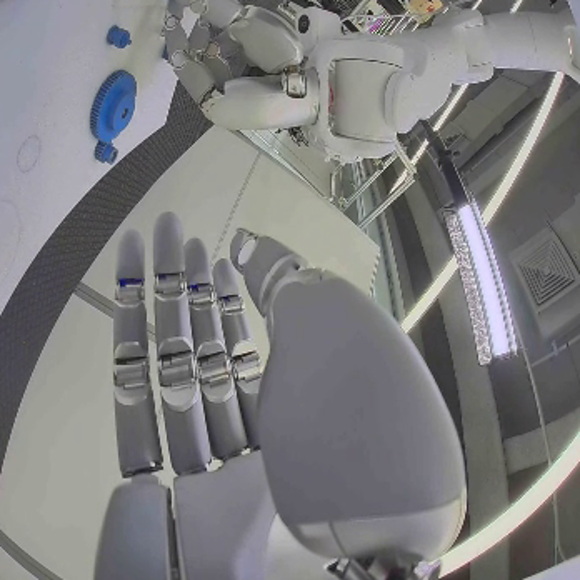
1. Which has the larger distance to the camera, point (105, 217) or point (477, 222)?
point (477, 222)
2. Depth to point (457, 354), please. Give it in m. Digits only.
2.11
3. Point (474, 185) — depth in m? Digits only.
2.31
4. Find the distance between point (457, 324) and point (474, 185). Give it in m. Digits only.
1.53
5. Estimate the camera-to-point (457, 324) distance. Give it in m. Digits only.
2.16
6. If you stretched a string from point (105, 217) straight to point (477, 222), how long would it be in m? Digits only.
0.86
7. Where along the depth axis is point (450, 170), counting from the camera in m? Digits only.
0.58
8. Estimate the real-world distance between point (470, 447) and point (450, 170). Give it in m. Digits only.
2.40
